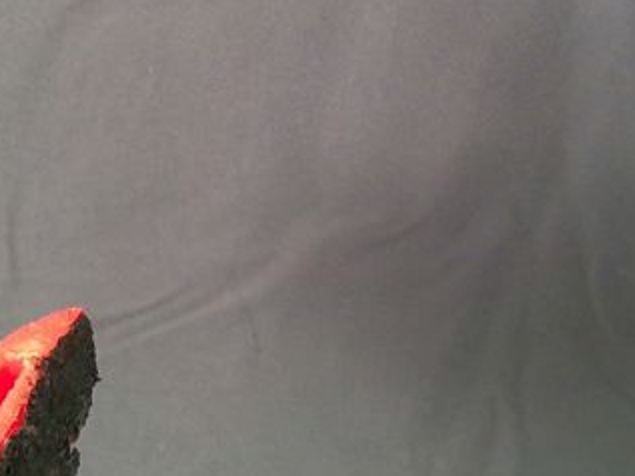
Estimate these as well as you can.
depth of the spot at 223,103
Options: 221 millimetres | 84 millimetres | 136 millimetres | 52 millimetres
221 millimetres
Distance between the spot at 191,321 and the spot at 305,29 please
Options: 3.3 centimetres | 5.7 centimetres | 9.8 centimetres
9.8 centimetres
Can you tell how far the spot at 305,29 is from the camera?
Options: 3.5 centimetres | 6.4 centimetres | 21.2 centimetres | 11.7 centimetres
21.2 centimetres
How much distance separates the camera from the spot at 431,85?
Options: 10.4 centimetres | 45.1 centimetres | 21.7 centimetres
21.7 centimetres
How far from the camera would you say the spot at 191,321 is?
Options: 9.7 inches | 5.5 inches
9.7 inches
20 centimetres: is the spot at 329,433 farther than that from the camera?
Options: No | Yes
Yes
